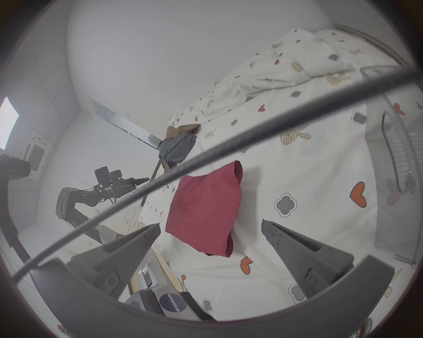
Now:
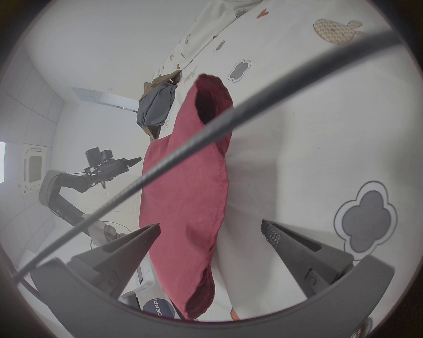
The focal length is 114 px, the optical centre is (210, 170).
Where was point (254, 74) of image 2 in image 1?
[251, 154]
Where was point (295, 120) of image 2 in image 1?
[263, 177]
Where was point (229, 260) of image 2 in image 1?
[238, 232]
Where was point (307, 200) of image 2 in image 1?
[265, 201]
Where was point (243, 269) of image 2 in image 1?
[245, 234]
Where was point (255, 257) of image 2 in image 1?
[250, 226]
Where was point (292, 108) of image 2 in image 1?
[263, 172]
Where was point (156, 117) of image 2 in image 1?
[177, 156]
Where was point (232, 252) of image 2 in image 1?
[240, 228]
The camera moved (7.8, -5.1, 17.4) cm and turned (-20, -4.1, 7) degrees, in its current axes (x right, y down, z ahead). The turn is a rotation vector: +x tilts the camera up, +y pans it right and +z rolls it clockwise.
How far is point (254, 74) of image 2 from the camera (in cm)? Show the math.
Match in image 1: (251, 154)
Lens distortion: too large to triangulate
Depth ≈ 11.4 cm
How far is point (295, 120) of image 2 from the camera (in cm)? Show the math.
Match in image 1: (263, 177)
Lens distortion: too large to triangulate
Depth ≈ 7.6 cm
